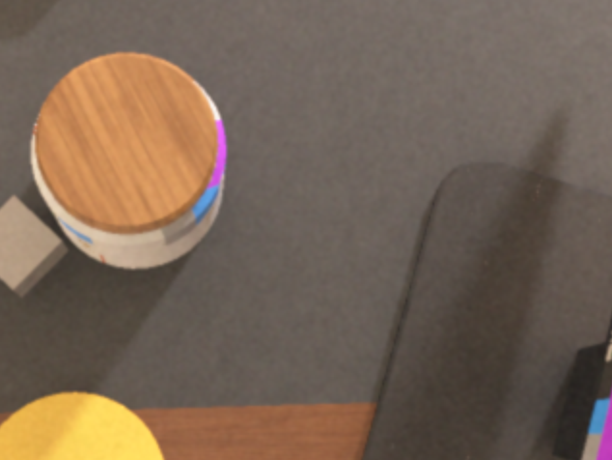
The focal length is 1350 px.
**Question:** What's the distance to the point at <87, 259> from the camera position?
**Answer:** It's 68.7 centimeters away.

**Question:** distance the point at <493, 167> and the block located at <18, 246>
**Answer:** 24.3 centimeters

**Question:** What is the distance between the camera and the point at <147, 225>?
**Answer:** 58.7 centimeters, roughly.

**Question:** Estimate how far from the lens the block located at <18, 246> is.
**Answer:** Approximately 65.3 centimeters.

